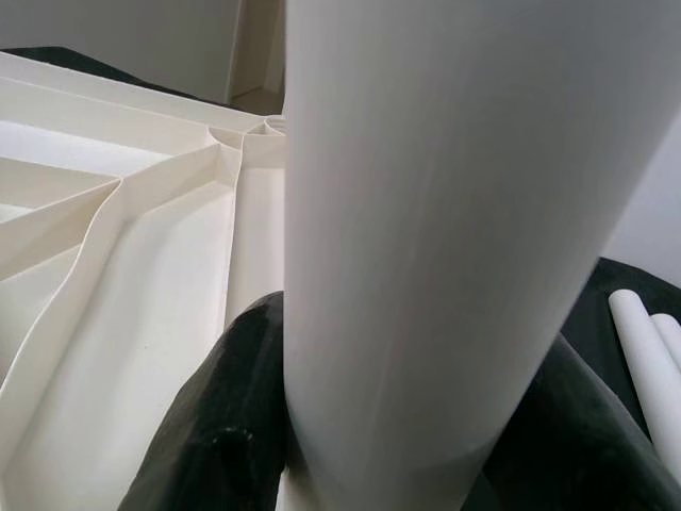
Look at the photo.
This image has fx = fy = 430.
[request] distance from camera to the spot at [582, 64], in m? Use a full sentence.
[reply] In this image, the depth of the spot at [582, 64] is roughly 0.043 metres.
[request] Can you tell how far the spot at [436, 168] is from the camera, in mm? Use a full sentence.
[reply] From where the picture was taken, the spot at [436, 168] is about 49 millimetres away.
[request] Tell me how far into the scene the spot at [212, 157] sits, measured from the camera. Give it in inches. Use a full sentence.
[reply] The spot at [212, 157] is at a depth of 11.2 inches.
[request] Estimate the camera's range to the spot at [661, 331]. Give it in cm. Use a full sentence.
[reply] From the lens, the spot at [661, 331] is about 27.2 centimetres away.
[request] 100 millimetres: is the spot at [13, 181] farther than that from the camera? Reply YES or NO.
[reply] YES
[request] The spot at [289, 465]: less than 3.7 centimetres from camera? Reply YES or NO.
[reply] NO
